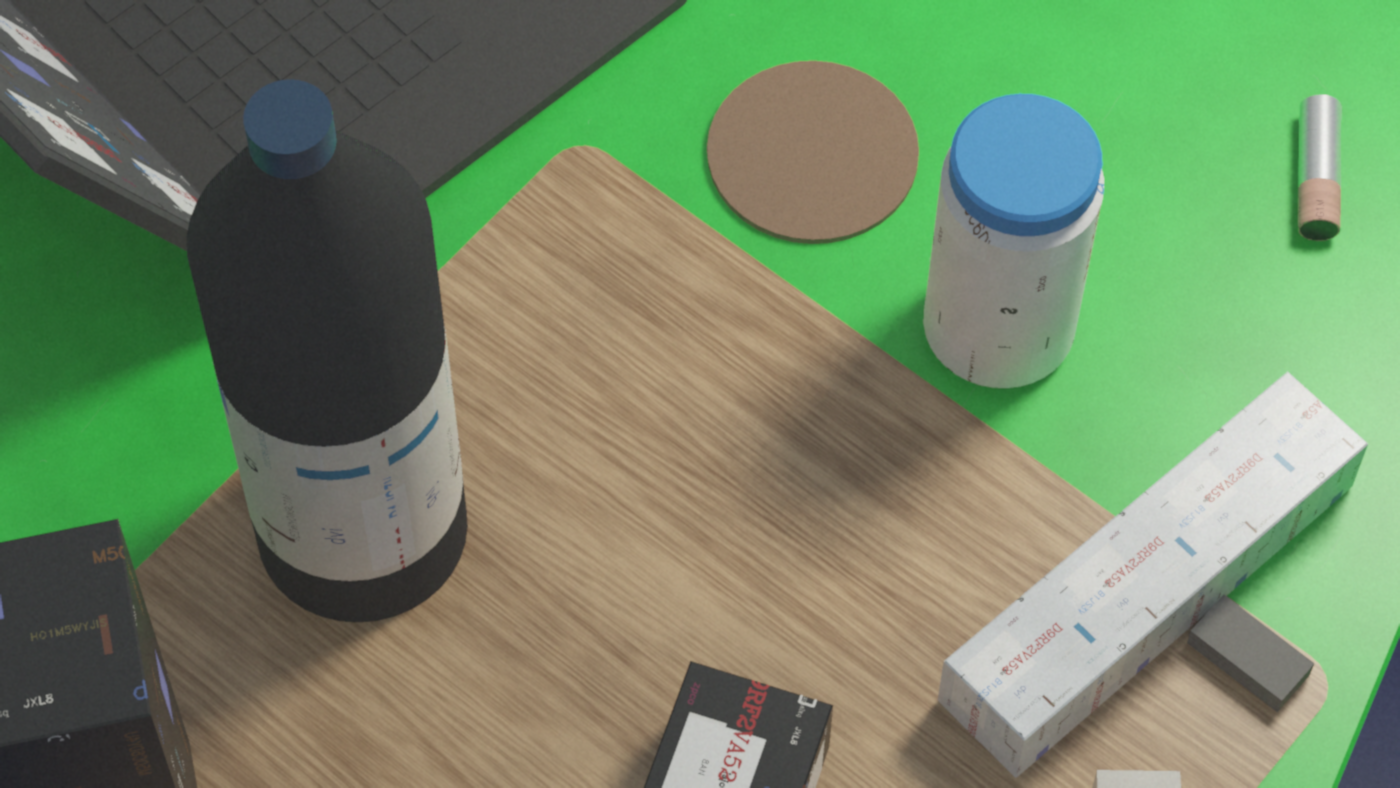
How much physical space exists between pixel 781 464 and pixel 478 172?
0.196 meters

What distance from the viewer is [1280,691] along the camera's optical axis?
1.397 m

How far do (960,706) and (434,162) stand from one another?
13.41 inches

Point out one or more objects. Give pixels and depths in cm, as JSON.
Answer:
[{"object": "jar", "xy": [1013, 240], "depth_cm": 137.1}, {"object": "box", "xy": [1150, 574], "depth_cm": 139.1}]

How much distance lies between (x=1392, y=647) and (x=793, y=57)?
377mm

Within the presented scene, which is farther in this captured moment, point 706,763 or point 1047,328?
point 1047,328

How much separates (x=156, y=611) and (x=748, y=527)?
0.809 feet

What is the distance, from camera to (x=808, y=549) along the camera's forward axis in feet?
4.723

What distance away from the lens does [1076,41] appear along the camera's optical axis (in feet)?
5.129

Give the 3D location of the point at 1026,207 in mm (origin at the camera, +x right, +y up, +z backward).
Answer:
(128, 73, -1358)

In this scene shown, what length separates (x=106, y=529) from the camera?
1.216 m

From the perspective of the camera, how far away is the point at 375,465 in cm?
130.8

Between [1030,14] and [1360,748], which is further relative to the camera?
[1360,748]

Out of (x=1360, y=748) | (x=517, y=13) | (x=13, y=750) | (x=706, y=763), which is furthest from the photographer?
(x=1360, y=748)

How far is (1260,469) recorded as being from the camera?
4.639 feet

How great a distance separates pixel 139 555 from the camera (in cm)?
143.8

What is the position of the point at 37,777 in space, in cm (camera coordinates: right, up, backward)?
(-23.0, -13.3, -120.5)

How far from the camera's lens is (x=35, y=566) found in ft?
3.965
